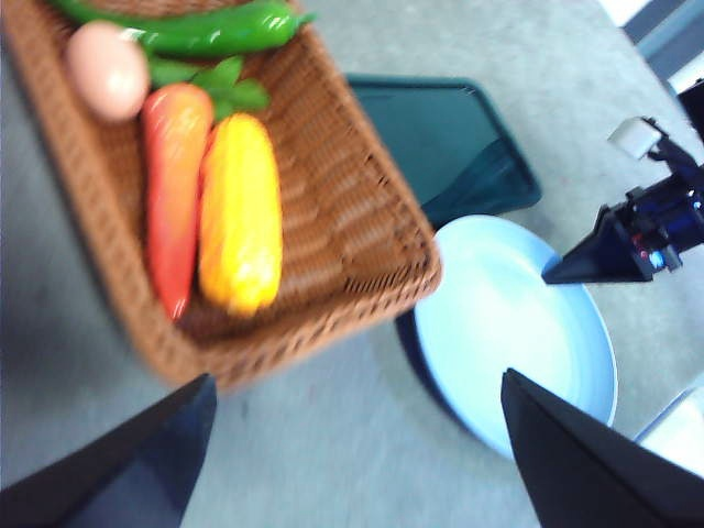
Suppose the corn moved straight down the image without any sideways drift. Would it end up in the right half of the frame?

No

Were the photo reflected across its vertical midline, where would the corn end up, right or left?

Right

Scrolling through this picture from its upper end, which of the green pepper at pixel [208, 28] or the corn do you come across first?

The green pepper

Suppose the image is mirrored top-to-bottom; is the corn then positioned higher in it than the green pepper at pixel [208, 28]?

Yes

